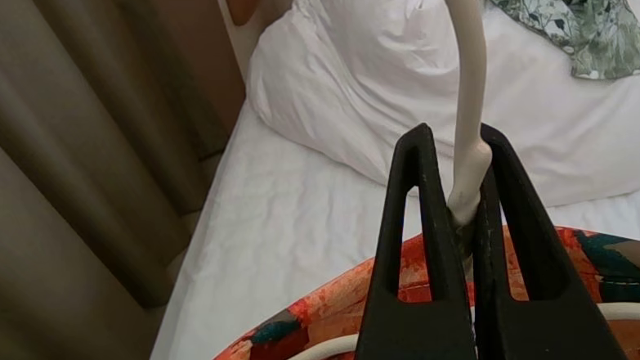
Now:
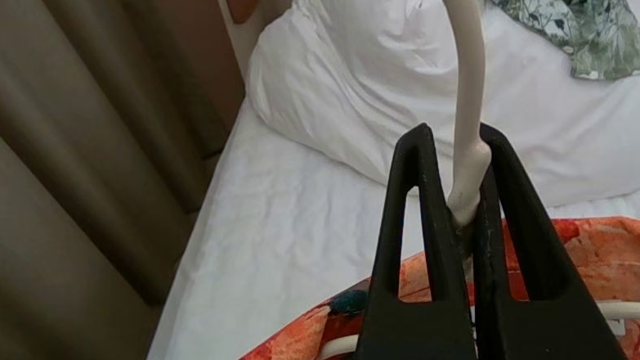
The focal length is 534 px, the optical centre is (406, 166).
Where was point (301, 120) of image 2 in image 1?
[301, 121]
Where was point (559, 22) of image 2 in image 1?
[559, 22]
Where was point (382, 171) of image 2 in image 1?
[383, 171]
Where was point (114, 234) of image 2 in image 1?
[115, 236]
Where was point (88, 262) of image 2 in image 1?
[90, 264]
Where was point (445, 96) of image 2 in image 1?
[446, 97]
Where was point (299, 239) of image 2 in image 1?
[301, 240]
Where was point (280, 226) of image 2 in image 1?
[282, 227]
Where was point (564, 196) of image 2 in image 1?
[564, 196]
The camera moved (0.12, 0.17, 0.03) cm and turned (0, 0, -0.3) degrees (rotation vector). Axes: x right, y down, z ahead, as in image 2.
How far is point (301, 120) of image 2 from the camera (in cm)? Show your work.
In image 1: (301, 121)
Lens distortion: small
Corrected for the turn = (301, 121) rotated by (0, 0, 0.3) degrees = (301, 120)
Shift in x = 301 - 301 = 0 px, too small to triangulate
Depth by eye ≈ 115.4 cm
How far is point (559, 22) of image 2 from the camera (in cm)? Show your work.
In image 1: (559, 22)
Lens distortion: small
Corrected for the turn = (559, 22) rotated by (0, 0, 0.3) degrees = (560, 23)
Shift in x = 560 - 559 = 1 px, too small to triangulate
Depth by eye ≈ 89.9 cm
